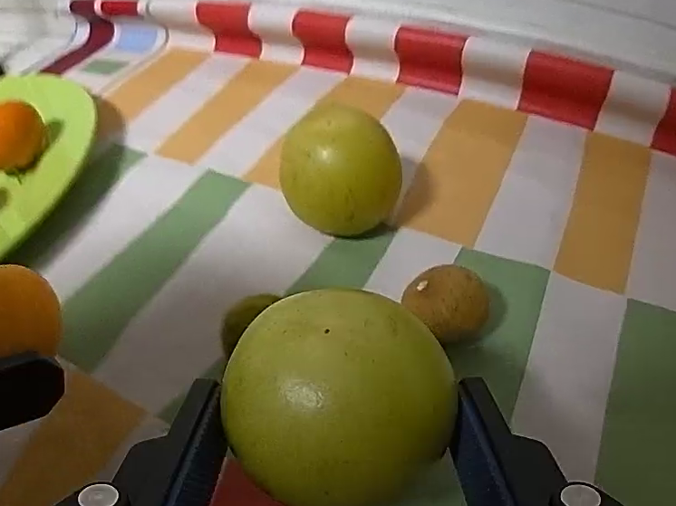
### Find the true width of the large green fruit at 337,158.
47 mm

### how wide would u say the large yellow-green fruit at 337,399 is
45 mm

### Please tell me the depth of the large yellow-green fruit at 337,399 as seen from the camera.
95 mm

